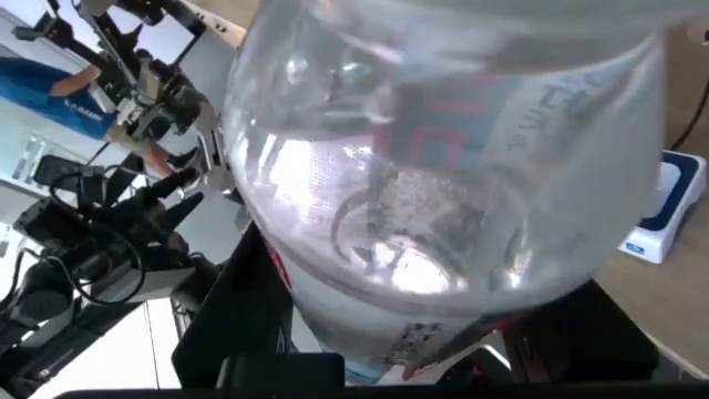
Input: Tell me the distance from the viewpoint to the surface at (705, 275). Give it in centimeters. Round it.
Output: 39 centimeters
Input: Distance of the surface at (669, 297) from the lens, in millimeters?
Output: 399 millimeters
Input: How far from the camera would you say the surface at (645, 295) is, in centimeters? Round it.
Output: 41 centimeters
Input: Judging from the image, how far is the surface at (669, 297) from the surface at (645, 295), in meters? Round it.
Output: 0.02 meters
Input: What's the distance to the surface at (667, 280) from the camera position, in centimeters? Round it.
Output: 41 centimeters
